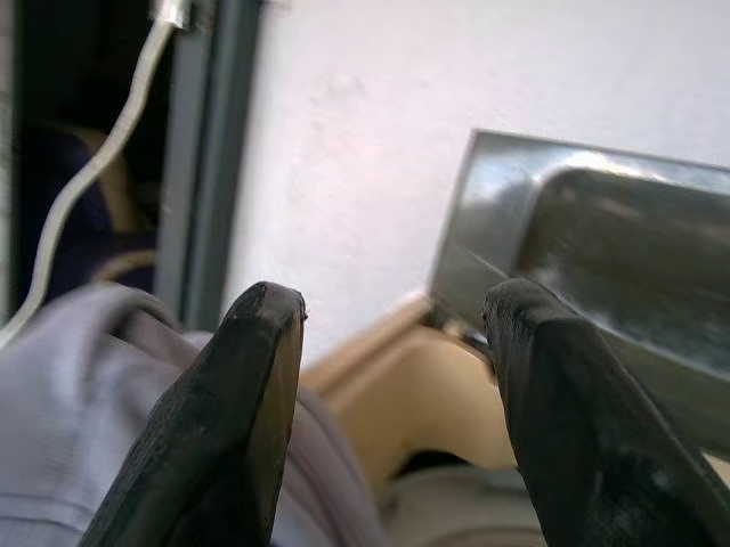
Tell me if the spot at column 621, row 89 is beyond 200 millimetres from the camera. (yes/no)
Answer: yes
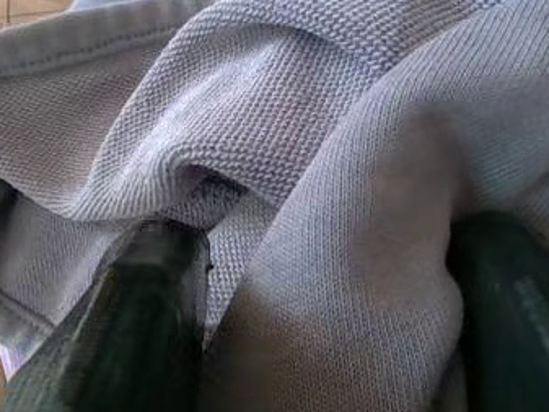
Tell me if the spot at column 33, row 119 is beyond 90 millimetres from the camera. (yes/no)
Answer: yes
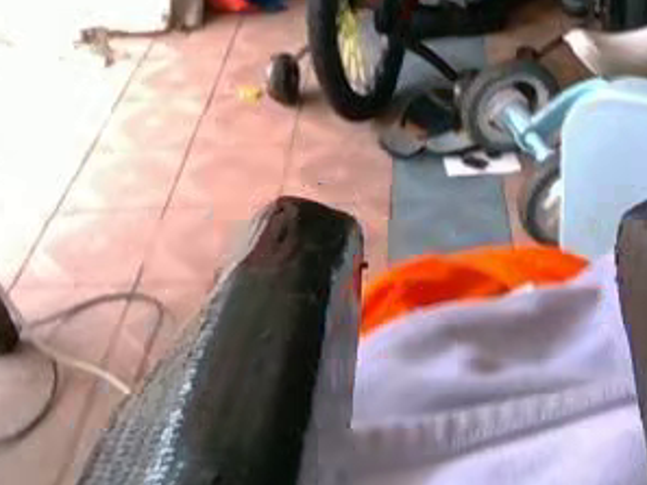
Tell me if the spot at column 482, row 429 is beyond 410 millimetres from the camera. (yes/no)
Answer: no
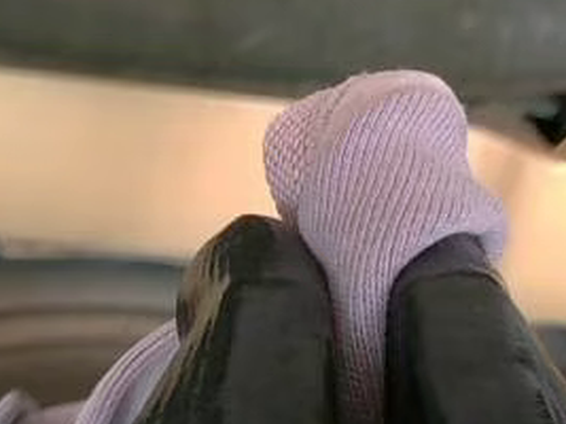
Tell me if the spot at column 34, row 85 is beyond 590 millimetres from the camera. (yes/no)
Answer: no
